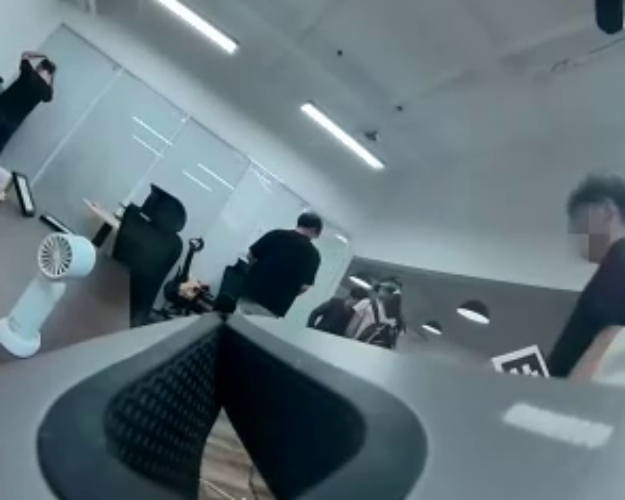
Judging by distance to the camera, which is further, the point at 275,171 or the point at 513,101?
the point at 275,171

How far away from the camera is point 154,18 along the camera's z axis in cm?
312.7

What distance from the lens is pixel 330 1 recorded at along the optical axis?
2.741m

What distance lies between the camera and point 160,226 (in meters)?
1.425

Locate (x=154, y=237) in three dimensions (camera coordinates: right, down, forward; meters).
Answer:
(-0.749, -0.036, 1.422)

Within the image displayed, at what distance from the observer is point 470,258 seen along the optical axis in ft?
12.578

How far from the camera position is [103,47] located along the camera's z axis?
284.6 cm

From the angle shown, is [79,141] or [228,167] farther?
[228,167]

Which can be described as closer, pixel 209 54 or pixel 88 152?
pixel 88 152

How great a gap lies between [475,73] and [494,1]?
2.796ft

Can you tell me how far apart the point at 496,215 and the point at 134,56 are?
488.9cm

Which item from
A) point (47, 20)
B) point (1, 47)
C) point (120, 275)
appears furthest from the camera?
point (47, 20)

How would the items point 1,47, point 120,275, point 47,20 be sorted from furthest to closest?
point 47,20, point 1,47, point 120,275

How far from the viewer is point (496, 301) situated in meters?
5.416

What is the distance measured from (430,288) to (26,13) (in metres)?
7.908

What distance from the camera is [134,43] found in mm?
3065

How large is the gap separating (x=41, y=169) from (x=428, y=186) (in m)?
5.254

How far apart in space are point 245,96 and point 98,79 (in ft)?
6.636

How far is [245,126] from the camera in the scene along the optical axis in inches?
160.88

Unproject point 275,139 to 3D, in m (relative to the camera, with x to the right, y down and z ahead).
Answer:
(-0.487, -1.557, 4.360)

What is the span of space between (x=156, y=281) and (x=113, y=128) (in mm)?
2817

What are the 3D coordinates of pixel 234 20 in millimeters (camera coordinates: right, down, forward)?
(-862, -2911, 3310)

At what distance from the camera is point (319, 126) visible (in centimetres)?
473.0
